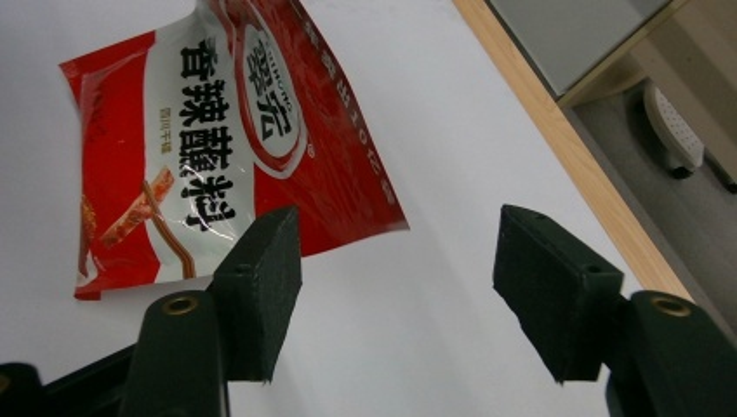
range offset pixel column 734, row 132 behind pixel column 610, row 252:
689 millimeters.
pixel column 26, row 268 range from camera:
201 millimeters.
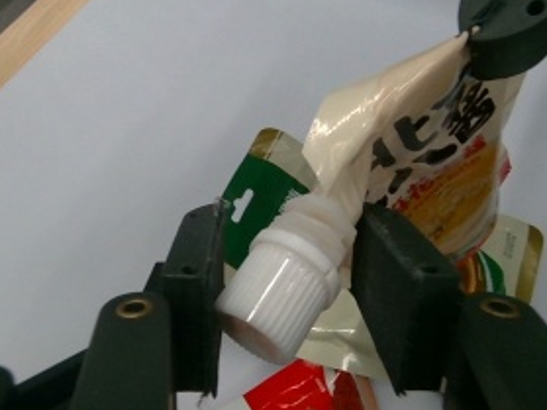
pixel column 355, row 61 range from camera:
331 millimeters.
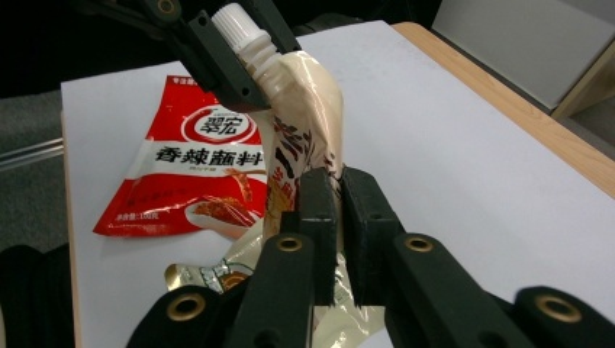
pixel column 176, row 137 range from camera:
353 millimeters.
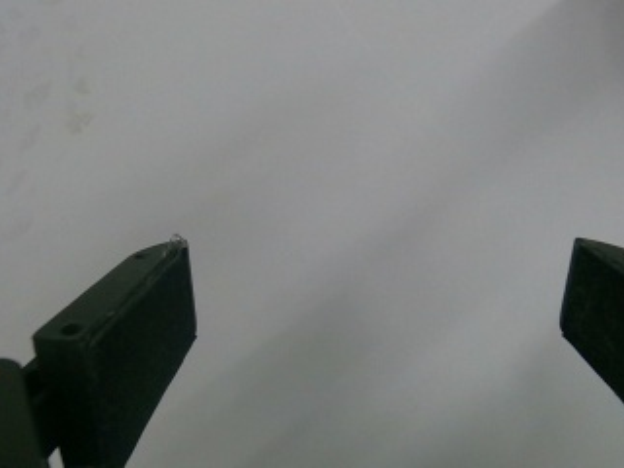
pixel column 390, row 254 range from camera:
160 millimeters.
